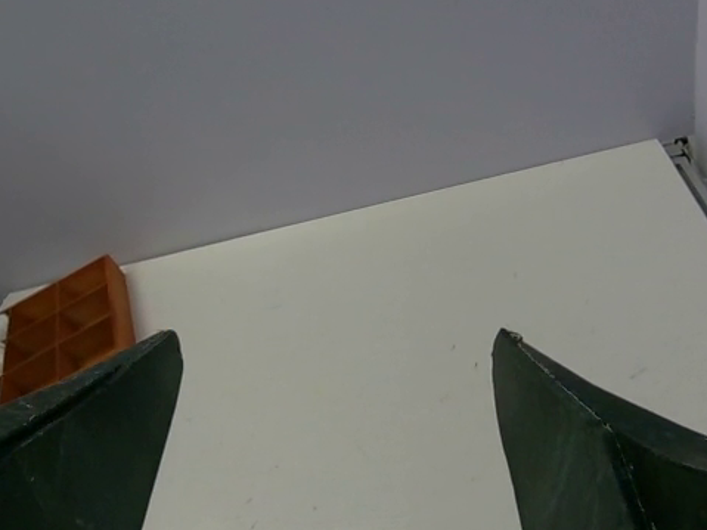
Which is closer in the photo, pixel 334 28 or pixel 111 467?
pixel 111 467

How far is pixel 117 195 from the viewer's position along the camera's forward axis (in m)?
0.89

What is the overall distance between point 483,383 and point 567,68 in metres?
0.40

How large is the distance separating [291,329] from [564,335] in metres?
0.32

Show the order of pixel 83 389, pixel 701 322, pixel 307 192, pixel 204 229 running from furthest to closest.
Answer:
pixel 204 229 → pixel 307 192 → pixel 701 322 → pixel 83 389

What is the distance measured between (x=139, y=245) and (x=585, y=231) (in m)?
0.68

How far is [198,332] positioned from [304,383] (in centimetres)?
20.7

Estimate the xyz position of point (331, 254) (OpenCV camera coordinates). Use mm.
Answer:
(-31, -14, 812)

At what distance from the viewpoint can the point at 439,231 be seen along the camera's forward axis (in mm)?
769

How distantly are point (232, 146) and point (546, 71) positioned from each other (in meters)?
0.43

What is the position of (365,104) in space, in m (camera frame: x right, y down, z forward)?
(0.015, -0.209, 0.759)

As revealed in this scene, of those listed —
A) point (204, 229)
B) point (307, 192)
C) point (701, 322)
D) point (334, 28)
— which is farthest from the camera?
point (204, 229)

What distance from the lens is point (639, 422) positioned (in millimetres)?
88

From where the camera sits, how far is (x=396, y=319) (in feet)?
2.22

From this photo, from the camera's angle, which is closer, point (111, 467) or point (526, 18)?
point (111, 467)

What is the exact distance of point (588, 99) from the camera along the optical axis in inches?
28.94

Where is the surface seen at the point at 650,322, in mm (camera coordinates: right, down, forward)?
(288, 56, 558)

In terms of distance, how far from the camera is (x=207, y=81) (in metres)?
0.75

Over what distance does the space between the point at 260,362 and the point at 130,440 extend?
59.4 cm

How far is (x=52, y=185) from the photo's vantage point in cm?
88.2

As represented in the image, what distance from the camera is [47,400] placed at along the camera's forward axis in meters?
0.10

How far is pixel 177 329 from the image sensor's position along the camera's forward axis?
0.80m

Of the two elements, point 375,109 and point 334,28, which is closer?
point 334,28
